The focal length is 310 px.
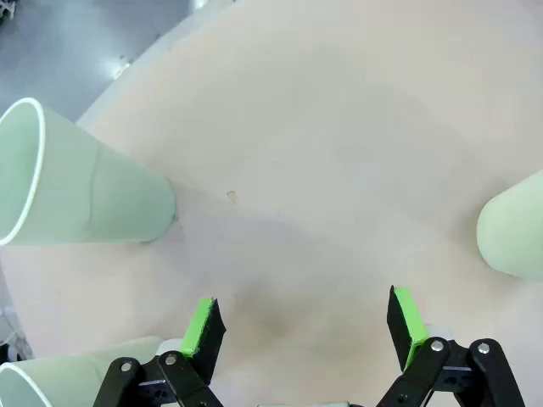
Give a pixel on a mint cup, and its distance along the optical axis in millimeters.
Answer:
(81, 187), 152 millimeters

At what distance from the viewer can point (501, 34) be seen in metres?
0.223

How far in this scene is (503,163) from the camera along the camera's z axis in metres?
0.213

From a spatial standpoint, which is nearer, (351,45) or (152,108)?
(351,45)

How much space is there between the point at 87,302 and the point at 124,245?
0.085 m

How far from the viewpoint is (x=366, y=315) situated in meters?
0.225

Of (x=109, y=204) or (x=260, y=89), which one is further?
(x=260, y=89)

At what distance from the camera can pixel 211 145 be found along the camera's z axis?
27.3 centimetres

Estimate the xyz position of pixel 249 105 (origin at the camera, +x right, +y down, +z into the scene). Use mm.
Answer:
(-21, -95, 270)

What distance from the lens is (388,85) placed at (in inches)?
9.63

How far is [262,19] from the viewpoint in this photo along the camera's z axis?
28.2 cm

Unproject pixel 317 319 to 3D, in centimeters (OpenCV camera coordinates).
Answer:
(3.6, 8.8, 23.3)

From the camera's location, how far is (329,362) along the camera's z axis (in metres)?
0.225

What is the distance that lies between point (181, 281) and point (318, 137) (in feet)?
0.567

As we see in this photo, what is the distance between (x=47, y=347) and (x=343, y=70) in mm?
471

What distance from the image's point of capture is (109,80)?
320 mm

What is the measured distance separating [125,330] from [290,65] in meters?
0.305
